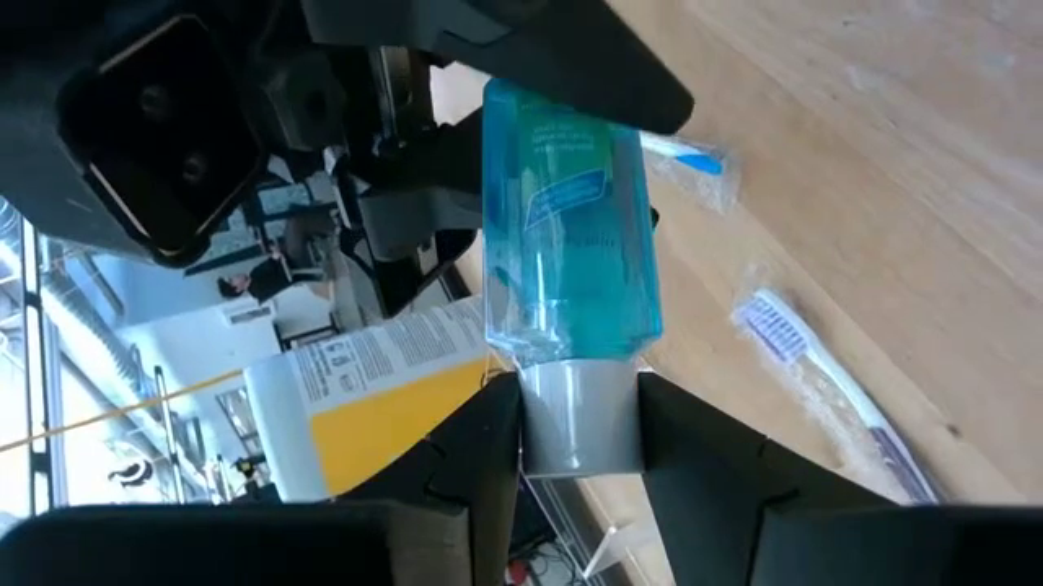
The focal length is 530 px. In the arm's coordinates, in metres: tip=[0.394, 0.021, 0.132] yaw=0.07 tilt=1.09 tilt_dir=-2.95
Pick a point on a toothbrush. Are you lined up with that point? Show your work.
Toothbrush: pixel (766, 316)
Going straight down, the gripper lands at: (936, 268)
Offset right in the image ≈ -0.045 m
Offset up in the image ≈ -0.035 m
Image right, in the arm's axes = (cos(yaw), sin(yaw)) = (cos(0.07), sin(0.07)) = (0.998, 0.070)
Image up, in the arm's axes = (-sin(yaw), cos(yaw)) = (-0.070, 0.998)
Move = offset right × image right + offset up × image up = -0.045 × (0.998, 0.070) + (-0.035) × (-0.070, 0.998) = (-0.042, -0.038) m
New position = tip + move = (0.394, 0.021) + (-0.042, -0.038) = (0.352, -0.017) m
Distance to move = √((-0.042)² + (-0.038)²) = 0.057 m
Lined up (within 0.02 m)? 0.057 ≥ 0.02, so no
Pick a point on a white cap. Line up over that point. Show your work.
White cap: pixel (580, 432)
Going straight down, the gripper lands at: (936, 268)
Offset right in the image ≈ 0.016 m, ignoring height (the point only appears left of the landing spot because of the viewpoint)
Offset up in the image ≈ 0.004 m
Image right, in the arm's axes = (cos(yaw), sin(yaw)) = (cos(0.07), sin(0.07)) = (0.998, 0.070)
Image up, in the arm's axes = (-sin(yaw), cos(yaw)) = (-0.070, 0.998)
Move = offset right × image right + offset up × image up = 0.016 × (0.998, 0.070) + 0.004 × (-0.070, 0.998) = (0.016, 0.005) m
New position = tip + move = (0.394, 0.021) + (0.016, 0.005) = (0.410, 0.026) m
Distance to move = √(0.016² + 0.005²) = 0.017 m
Lined up before the move (within 0.02 m)? 0.017 < 0.02, so yes
